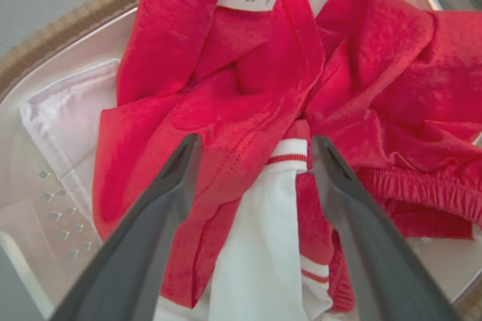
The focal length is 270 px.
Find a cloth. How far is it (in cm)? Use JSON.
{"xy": [378, 74], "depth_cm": 15.1}
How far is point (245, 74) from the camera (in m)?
0.17
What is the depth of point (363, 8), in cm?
16.9
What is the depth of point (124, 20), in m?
0.14
